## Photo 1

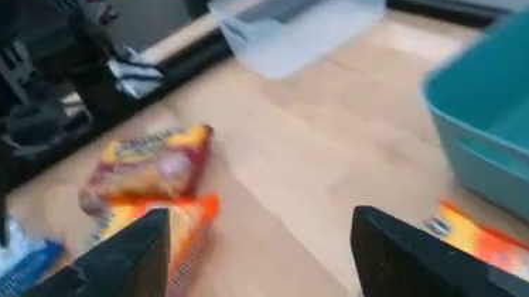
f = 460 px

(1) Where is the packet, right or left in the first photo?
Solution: Left
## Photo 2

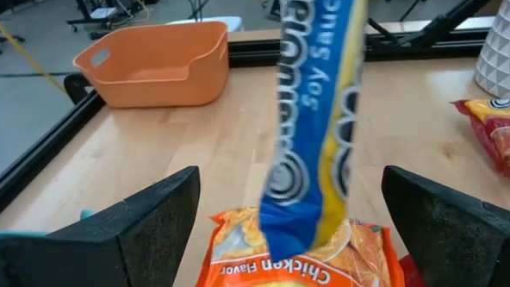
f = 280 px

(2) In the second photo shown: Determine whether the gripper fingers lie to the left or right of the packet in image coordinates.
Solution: Left
